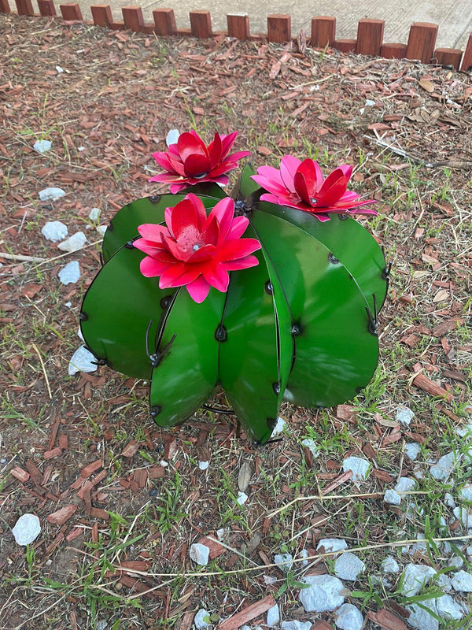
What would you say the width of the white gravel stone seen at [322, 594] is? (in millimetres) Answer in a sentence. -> The width of the white gravel stone seen at [322, 594] is 58 mm.
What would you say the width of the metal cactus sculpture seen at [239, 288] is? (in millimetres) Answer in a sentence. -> The width of the metal cactus sculpture seen at [239, 288] is 379 mm.
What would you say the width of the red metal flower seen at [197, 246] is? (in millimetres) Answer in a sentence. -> The width of the red metal flower seen at [197, 246] is 133 mm.
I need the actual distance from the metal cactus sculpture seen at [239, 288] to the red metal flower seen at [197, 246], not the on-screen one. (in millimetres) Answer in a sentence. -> Taking depth into account, the metal cactus sculpture seen at [239, 288] and the red metal flower seen at [197, 246] are 75 mm apart.
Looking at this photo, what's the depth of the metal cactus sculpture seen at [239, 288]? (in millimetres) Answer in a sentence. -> Along the camera's viewing axis, the metal cactus sculpture seen at [239, 288] is 937 mm out.
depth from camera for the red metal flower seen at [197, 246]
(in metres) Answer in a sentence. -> The z-distance from the camera to the red metal flower seen at [197, 246] is 0.907 m.
